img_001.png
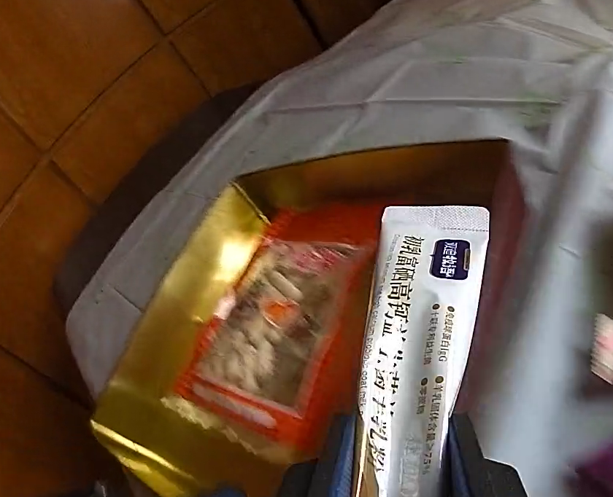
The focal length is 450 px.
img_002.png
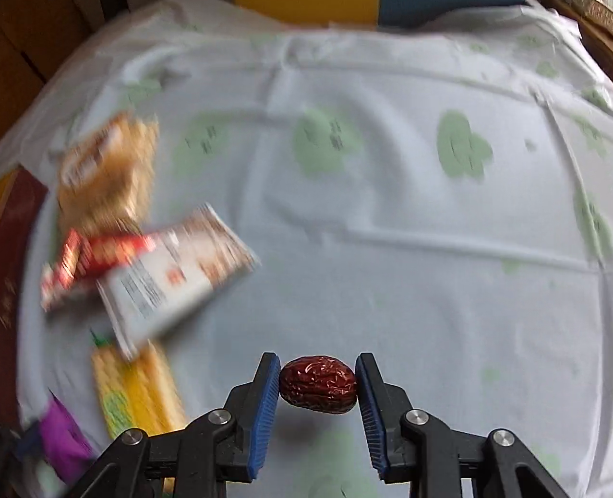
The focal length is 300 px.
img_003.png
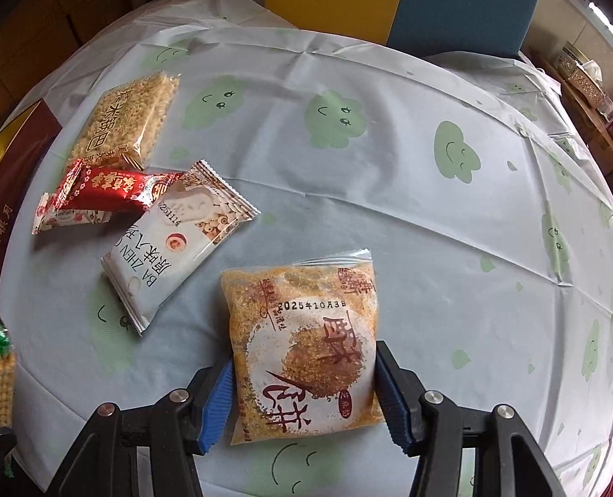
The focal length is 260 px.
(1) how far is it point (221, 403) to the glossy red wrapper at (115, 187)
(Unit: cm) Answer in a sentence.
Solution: The distance separating point (221, 403) and the glossy red wrapper at (115, 187) is roughly 13 centimeters.
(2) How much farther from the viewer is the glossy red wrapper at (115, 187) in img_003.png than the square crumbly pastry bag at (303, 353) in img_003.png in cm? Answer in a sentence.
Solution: How much farther the glossy red wrapper at (115, 187) in img_003.png is than the square crumbly pastry bag at (303, 353) in img_003.png from the camera: 2 centimeters.
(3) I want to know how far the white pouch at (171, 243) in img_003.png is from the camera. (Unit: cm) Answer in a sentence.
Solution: The camera's distance to the white pouch at (171, 243) in img_003.png comes out to 12 centimeters.
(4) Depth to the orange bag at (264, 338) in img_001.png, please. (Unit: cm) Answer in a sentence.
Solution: From where the picture was taken, the orange bag at (264, 338) in img_001.png is about 32 centimeters away.
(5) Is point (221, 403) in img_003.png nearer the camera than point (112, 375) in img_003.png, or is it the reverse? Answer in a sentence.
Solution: Between point (221, 403) in img_003.png and point (112, 375) in img_003.png, the one closer to the camera is point (221, 403) in img_003.png.
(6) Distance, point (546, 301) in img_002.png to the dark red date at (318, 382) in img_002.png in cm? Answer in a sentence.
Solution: The vector from point (546, 301) in img_002.png to the dark red date at (318, 382) in img_002.png has a length of 14 centimeters.
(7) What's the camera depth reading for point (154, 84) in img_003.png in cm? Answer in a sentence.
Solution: The estimated depth of point (154, 84) in img_003.png from the camera is 15 centimeters.
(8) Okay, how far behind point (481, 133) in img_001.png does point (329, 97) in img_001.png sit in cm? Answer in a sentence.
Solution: Seen from the camera, point (329, 97) in img_001.png lies further off than point (481, 133) in img_001.png by about 21 centimeters.
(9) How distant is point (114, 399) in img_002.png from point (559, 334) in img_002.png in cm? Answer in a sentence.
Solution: The Euclidean distance from point (559, 334) in img_002.png to point (114, 399) in img_002.png measures 26 centimeters.
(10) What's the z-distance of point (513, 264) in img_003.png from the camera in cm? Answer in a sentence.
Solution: In camera coordinates, point (513, 264) in img_003.png has a depth of 14 centimeters.
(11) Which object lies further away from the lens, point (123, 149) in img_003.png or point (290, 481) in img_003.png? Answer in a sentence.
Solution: Between point (290, 481) in img_003.png and point (123, 149) in img_003.png, the one that lies farther from the camera is point (123, 149) in img_003.png.
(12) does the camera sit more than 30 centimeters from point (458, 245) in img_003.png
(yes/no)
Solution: No
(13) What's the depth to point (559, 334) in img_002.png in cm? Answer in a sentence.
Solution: Along the camera's viewing axis, point (559, 334) in img_002.png is 12 centimeters out.
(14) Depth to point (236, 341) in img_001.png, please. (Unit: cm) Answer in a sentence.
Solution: The z-distance from the camera to point (236, 341) in img_001.png is 33 centimeters.
